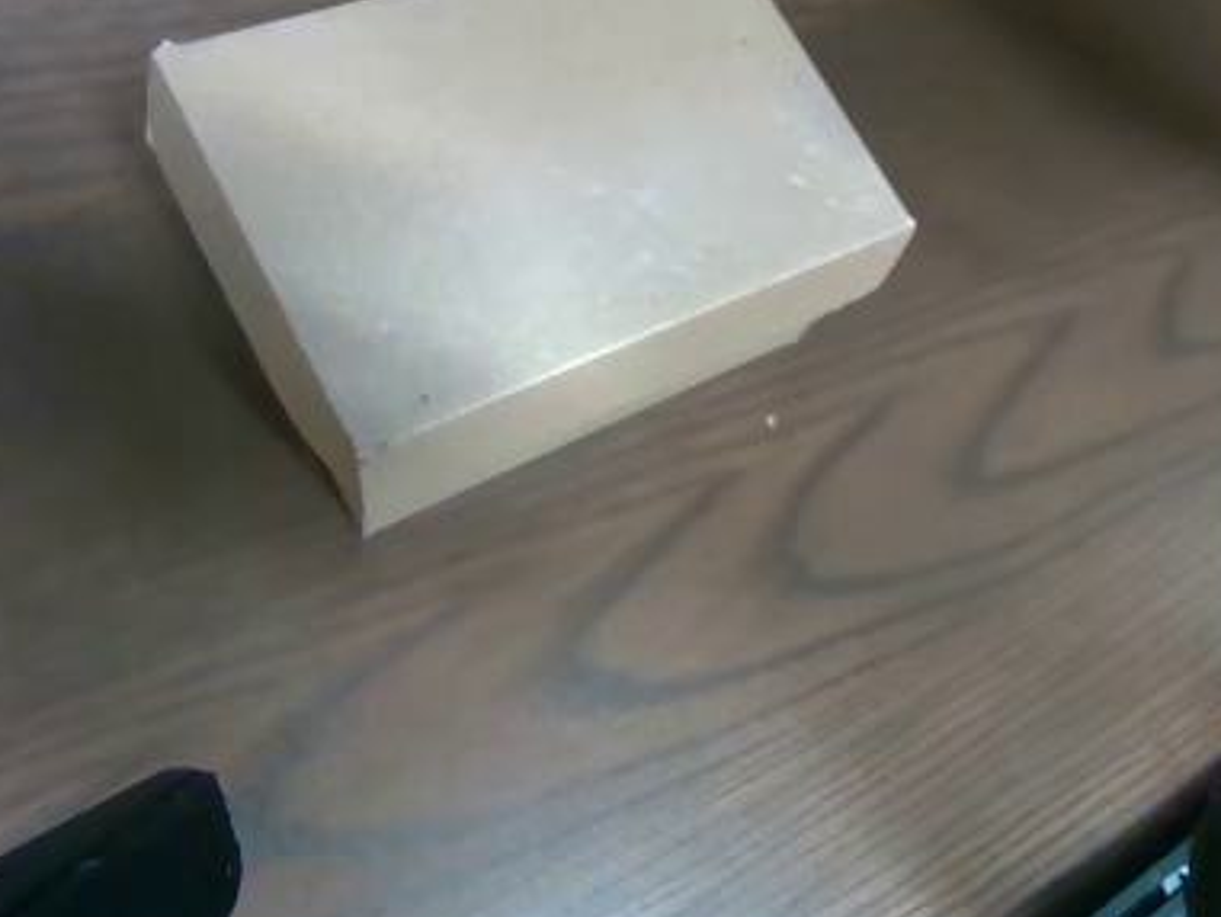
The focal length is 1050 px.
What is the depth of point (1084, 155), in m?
0.523
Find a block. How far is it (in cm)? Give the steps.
Location: (527, 184)
Endpoints: (233, 304), (800, 48)
Apparent span = √((800 - 233)² + (304 - 48)²) = 622 px
Real span ≈ 20.2 cm
Distance = focal length · real span / apparent span = 1050 · 20.2 / 622 = 34.1 cm
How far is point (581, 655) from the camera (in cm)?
37.6
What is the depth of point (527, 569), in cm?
38.0
